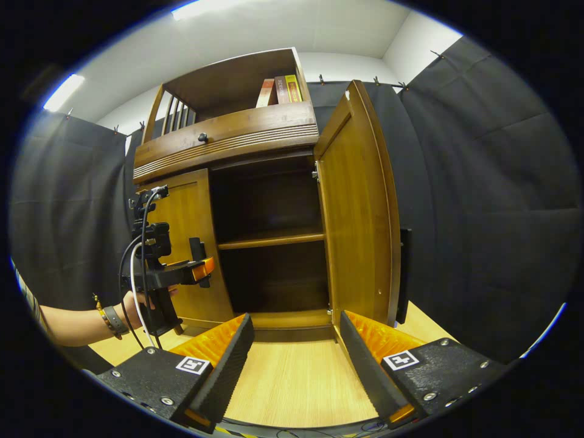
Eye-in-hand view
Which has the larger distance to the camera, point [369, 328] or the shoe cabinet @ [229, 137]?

The shoe cabinet @ [229, 137].

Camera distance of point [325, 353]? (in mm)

433 millimeters.

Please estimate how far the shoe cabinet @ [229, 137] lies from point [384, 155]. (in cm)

Around 43.8 centimeters, point to point.

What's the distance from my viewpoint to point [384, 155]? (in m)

Around 0.143 meters.

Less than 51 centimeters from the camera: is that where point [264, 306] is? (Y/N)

N

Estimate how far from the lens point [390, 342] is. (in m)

I'd say 0.085 meters.

